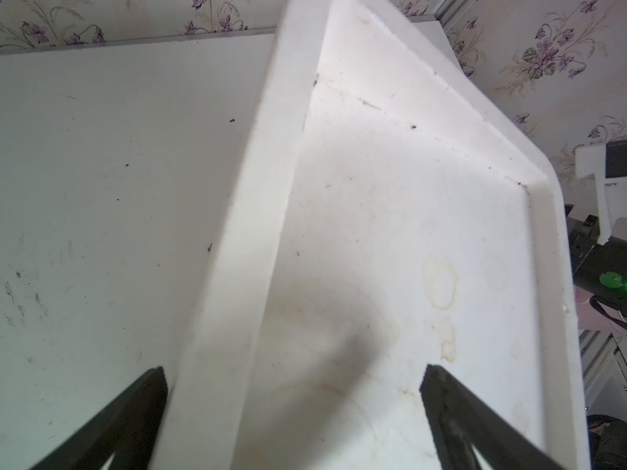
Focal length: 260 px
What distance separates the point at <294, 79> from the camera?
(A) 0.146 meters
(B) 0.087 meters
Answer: B
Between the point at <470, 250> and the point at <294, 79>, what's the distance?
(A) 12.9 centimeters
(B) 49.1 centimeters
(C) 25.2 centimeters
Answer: A
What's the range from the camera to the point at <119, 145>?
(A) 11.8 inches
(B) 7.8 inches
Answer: A
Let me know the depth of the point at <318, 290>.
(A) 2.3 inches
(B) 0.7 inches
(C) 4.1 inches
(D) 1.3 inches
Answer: C
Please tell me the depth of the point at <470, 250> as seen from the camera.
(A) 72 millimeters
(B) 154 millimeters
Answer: B
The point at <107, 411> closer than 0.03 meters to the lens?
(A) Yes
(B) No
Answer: B
